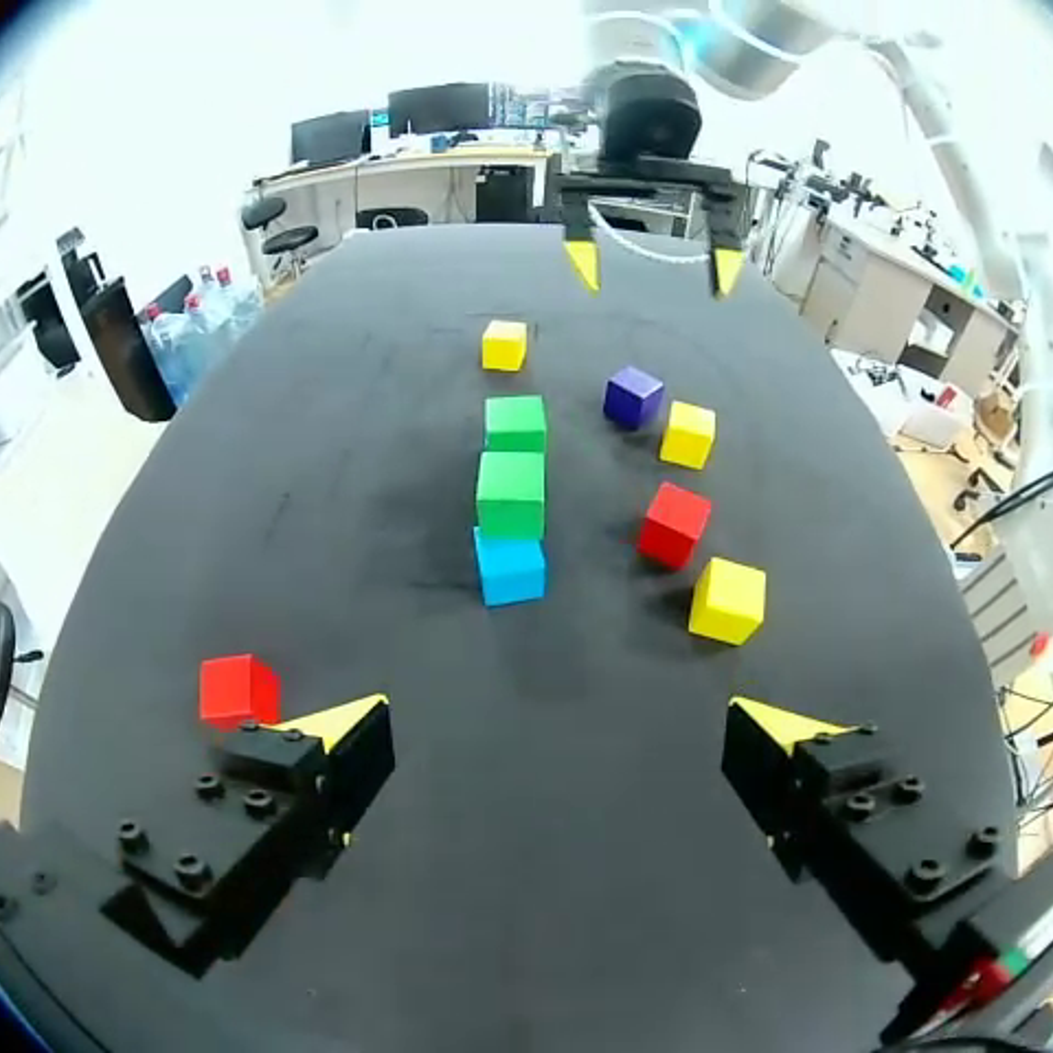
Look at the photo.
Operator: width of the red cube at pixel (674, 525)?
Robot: 0.029 m
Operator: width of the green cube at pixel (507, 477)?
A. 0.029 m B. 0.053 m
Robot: A. 0.029 m
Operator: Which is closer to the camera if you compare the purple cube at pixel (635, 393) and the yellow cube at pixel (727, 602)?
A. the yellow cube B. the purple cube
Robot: A. the yellow cube
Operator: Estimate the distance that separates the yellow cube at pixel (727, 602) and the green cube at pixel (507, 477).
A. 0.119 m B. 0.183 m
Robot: A. 0.119 m
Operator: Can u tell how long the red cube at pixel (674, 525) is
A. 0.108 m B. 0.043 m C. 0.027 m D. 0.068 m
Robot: B. 0.043 m
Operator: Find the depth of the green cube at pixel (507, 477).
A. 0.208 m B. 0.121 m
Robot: A. 0.208 m
